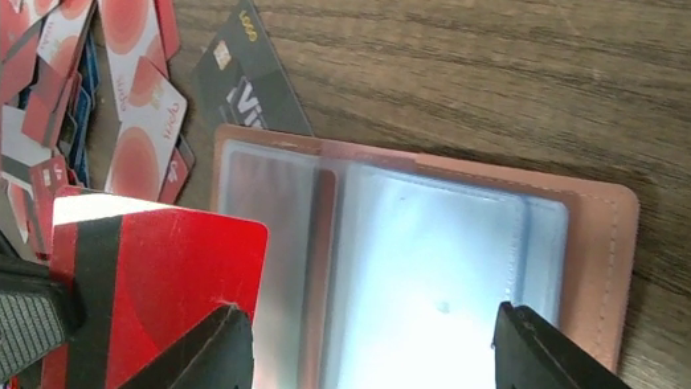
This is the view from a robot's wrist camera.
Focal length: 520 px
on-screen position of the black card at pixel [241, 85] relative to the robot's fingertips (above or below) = above
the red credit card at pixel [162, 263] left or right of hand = left
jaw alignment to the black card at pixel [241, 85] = 0.053 meters left, then 0.007 meters up
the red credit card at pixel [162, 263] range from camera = 0.134 meters
